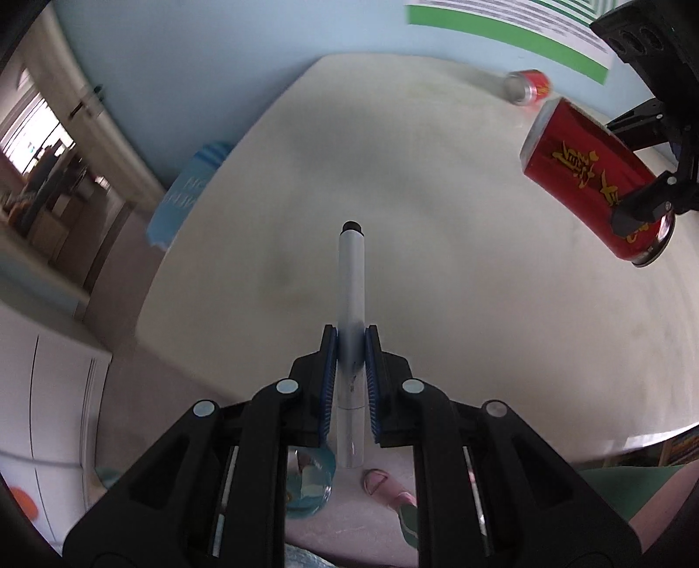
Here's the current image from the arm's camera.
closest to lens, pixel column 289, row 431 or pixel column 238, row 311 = pixel column 289, row 431
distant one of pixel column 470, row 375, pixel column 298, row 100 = pixel column 298, row 100
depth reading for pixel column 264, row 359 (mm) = 197
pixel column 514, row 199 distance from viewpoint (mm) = 238
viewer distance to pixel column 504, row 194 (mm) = 242
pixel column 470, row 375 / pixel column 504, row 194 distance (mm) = 188
